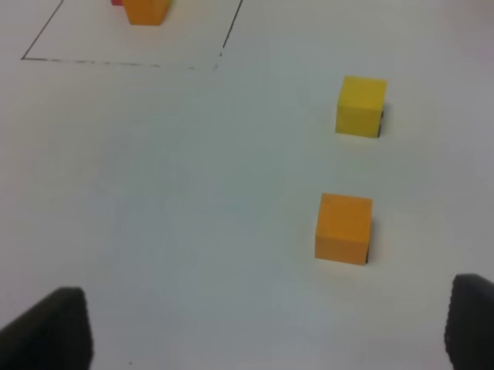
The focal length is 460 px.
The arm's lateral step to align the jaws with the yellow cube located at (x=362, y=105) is 4 inches to the right.
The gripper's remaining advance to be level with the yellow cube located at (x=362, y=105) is 12 inches.
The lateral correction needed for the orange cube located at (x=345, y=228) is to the right.
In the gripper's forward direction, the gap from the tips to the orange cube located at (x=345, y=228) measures 8 inches.
